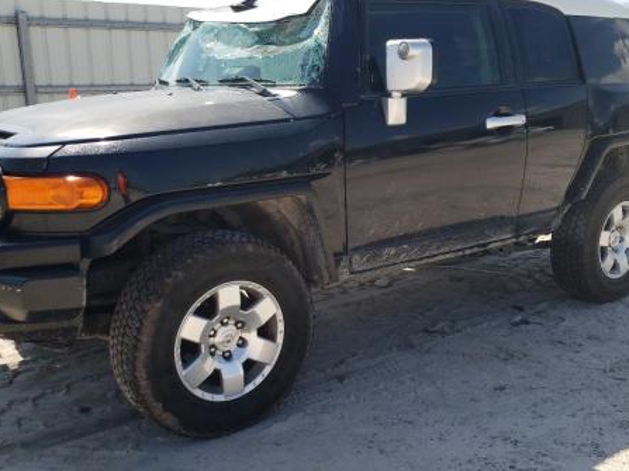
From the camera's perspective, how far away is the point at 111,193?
293cm

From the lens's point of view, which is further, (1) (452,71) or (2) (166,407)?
(1) (452,71)

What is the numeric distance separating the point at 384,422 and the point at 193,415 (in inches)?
35.5

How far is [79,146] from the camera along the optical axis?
115 inches

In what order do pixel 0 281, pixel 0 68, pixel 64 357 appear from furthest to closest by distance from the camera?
pixel 0 68, pixel 64 357, pixel 0 281

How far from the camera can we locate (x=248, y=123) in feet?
10.8

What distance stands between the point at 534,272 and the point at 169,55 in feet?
10.8

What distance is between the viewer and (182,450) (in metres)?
3.21

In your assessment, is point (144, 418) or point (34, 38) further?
point (34, 38)

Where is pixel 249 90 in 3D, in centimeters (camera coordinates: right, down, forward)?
(-33, -74, 370)

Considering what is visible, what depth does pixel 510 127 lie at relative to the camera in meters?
4.22

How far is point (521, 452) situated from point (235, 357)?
1.32 meters

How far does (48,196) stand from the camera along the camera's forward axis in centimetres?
288

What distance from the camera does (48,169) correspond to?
2.87 meters

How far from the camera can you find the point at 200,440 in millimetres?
3278

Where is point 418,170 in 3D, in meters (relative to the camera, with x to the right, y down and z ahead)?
(0.55, -0.34, 3.85)

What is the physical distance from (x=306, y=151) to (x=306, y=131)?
0.09m

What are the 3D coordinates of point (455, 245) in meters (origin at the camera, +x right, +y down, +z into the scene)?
(0.81, 0.06, 4.19)

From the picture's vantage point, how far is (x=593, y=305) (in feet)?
16.5

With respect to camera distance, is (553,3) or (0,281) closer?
(0,281)

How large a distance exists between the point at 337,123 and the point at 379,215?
1.81ft

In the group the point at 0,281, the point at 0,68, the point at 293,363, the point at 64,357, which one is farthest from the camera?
the point at 0,68

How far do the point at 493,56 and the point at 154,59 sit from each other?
971cm
